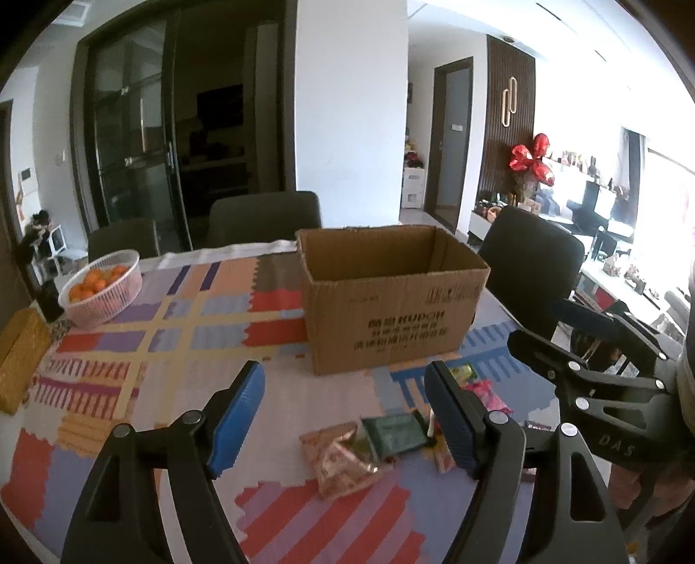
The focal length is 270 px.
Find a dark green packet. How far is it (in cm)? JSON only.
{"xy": [392, 435], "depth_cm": 24.5}
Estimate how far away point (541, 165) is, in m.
1.82
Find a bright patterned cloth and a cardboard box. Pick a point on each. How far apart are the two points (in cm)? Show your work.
Bright patterned cloth: pixel (196, 322), depth ≈ 42.8 cm
Cardboard box: pixel (385, 294), depth ≈ 28.2 cm
Difference across the image ≈ 31.3 cm
Depth difference = 42.8 − 28.2 = 14.6 cm
Total distance = √(difference across the image² + depth difference²) = √(31.3² + 14.6²) = 34.5 cm
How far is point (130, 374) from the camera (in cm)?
31.2
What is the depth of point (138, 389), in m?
0.29
